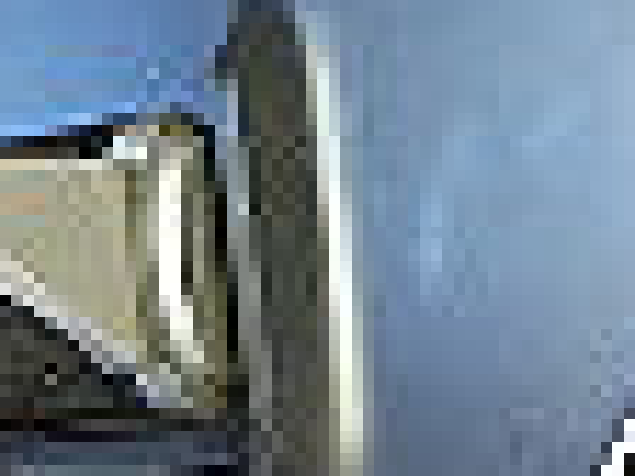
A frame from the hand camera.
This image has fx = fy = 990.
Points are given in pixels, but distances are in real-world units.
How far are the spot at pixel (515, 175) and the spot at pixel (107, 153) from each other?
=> 16.5 cm
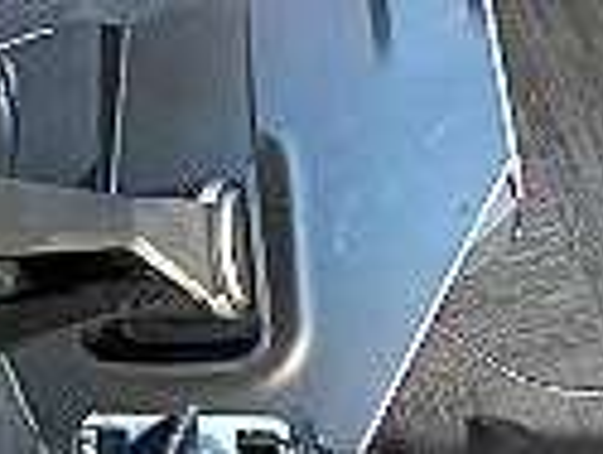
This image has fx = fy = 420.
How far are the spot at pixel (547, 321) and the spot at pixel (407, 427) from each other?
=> 26.0 cm
